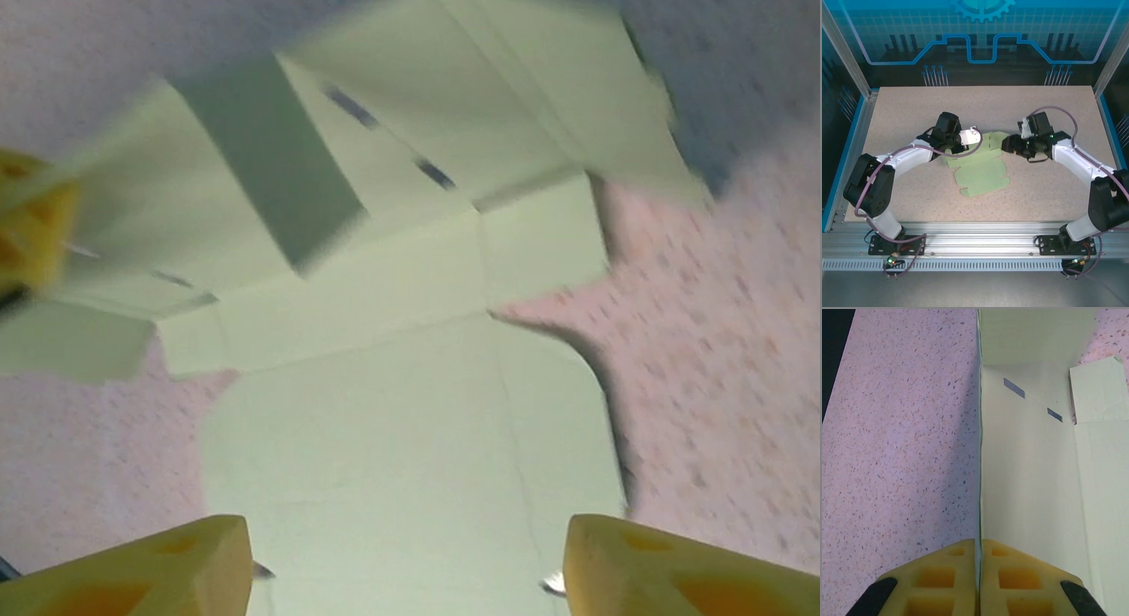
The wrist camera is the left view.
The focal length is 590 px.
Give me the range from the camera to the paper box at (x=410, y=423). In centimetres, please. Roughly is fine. 24
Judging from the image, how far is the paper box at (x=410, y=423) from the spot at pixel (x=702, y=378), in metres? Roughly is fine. 0.11
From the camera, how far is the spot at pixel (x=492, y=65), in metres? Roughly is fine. 0.14
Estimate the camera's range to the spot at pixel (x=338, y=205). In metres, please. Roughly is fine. 0.15
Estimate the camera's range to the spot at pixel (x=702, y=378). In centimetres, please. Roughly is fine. 18
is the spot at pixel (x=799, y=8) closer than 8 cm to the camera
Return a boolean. False
